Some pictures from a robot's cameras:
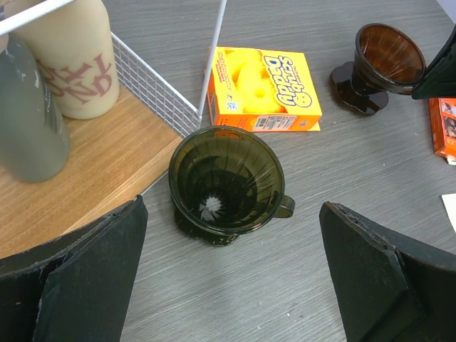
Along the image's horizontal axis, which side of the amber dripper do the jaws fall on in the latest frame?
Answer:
Left
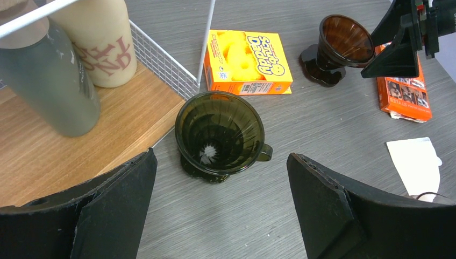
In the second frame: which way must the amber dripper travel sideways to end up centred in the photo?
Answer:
Left
